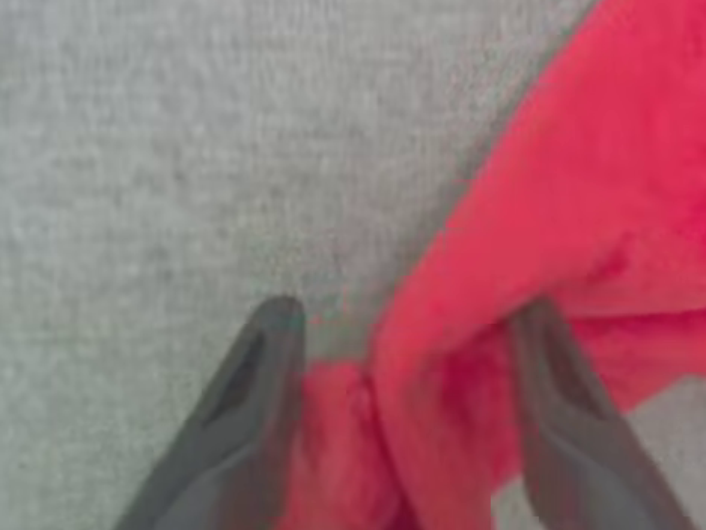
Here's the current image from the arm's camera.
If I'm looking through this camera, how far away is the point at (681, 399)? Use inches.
Approx. 5.5 inches

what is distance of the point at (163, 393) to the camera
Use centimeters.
Approx. 11.9 centimeters

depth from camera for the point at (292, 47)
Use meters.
Approx. 0.117 meters

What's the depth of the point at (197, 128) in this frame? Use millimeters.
Approx. 117 millimeters

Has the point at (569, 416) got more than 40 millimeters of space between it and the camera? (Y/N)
Y

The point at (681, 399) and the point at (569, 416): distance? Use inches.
Approx. 2.8 inches

